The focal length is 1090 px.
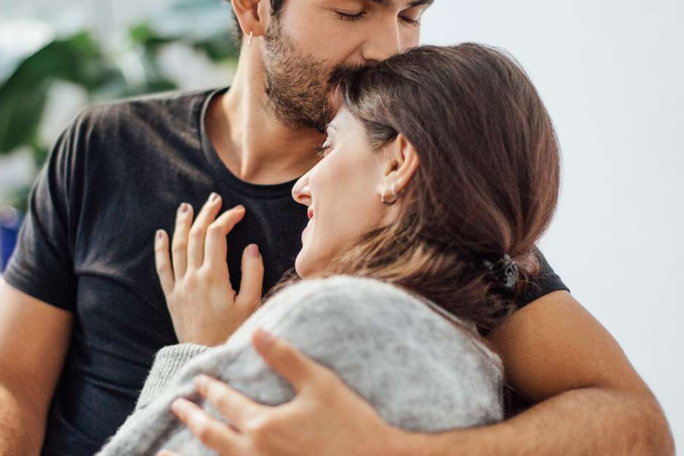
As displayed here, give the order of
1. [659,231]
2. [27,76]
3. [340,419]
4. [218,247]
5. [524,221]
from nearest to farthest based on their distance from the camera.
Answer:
[340,419]
[524,221]
[218,247]
[659,231]
[27,76]

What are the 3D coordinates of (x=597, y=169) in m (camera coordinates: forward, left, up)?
(1.83, -0.42, 0.10)

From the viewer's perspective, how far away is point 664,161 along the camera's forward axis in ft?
5.48

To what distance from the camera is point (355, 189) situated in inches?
48.0

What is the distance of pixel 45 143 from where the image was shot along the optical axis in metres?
2.95

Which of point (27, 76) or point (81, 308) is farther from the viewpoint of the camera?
point (27, 76)

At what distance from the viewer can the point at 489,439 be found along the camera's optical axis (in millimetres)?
1053

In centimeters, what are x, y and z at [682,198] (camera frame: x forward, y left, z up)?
(164, -50, 4)

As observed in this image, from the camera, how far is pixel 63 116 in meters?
3.49

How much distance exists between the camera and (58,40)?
265cm

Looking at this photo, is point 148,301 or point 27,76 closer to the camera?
point 148,301

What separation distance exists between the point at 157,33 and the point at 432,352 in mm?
1906

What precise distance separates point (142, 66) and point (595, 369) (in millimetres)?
1805

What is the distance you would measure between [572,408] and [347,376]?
10.9 inches

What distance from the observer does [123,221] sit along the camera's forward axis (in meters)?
1.52

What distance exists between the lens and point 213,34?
8.82ft

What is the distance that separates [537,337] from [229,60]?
1637mm

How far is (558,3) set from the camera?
1869 millimetres

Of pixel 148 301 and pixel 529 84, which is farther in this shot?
pixel 148 301

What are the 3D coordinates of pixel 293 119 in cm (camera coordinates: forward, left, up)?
(151, 7, 15)

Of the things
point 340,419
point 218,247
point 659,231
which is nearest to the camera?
point 340,419

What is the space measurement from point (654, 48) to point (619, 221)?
0.29 metres

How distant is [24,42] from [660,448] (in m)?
2.00
